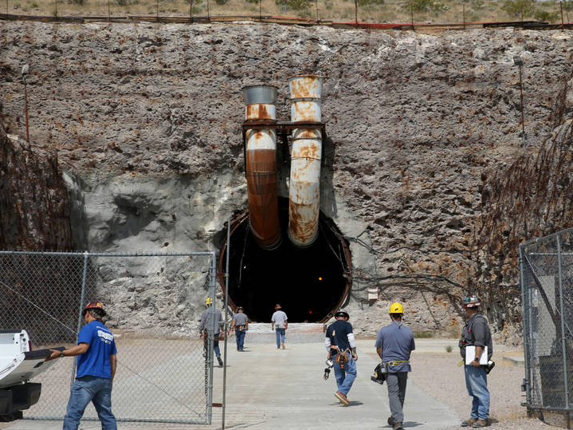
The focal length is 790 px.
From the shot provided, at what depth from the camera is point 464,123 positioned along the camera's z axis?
86.8 feet

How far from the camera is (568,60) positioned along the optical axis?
87.5 feet

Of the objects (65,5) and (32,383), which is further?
(65,5)

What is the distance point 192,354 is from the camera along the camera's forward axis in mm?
20434

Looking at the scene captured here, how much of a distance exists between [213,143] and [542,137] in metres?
11.1

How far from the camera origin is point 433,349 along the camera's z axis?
21.8m

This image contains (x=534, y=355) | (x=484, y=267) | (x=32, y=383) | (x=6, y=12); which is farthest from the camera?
(x=6, y=12)

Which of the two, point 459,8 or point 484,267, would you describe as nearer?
point 484,267

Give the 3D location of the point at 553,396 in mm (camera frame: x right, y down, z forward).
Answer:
(3388, 2307, 9925)

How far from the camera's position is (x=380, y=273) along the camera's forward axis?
2587 centimetres

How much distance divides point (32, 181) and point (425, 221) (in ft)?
40.2

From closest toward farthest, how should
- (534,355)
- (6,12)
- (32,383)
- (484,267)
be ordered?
(32,383), (534,355), (484,267), (6,12)

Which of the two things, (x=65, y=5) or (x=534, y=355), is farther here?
(x=65, y=5)

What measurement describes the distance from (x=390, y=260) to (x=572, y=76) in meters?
8.68

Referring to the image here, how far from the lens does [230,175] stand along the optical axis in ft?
87.1

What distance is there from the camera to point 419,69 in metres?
27.1

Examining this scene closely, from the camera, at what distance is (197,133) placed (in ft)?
87.5

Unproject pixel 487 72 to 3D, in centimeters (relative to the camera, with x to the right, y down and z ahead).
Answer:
(694, -493, 2684)

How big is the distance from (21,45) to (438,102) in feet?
47.1

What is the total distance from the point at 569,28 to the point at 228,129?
12810 mm

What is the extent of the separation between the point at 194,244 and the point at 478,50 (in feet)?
38.9

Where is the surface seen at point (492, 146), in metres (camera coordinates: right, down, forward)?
(6.95, -2.31, 26.22)

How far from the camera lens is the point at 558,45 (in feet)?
88.6
